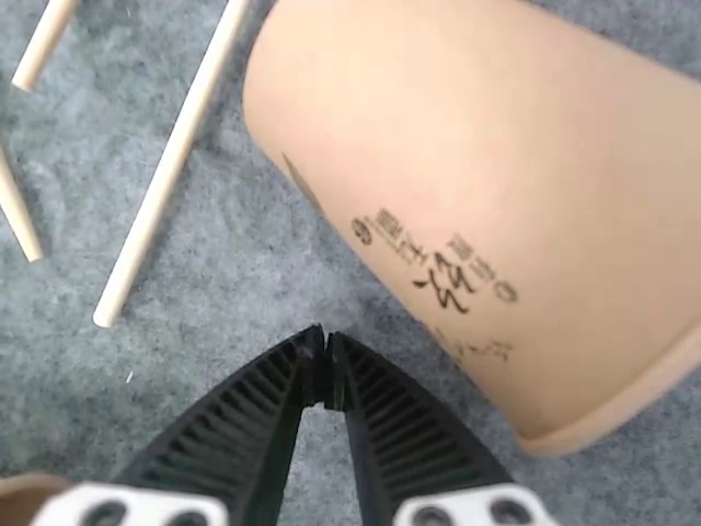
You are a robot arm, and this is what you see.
i need the depth for pixel <218, 100>
Approximately 14.2 cm.
what depth is pixel <347, 151> at
Approximately 8.8 cm.
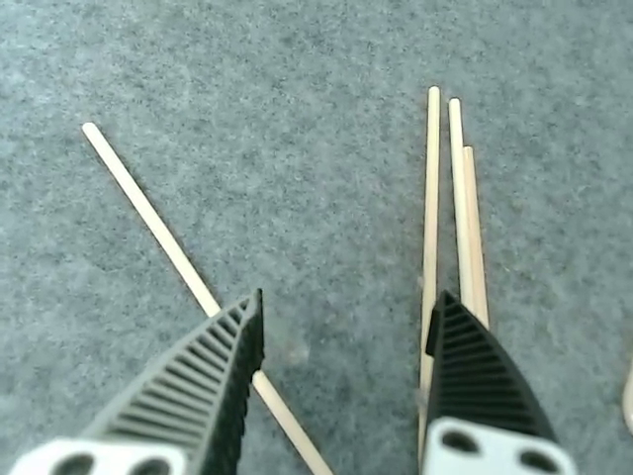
i need the depth for pixel <464, 275>
Approximately 19.9 cm.
what depth is the bench at <298, 148> at
Approximately 20.6 cm.
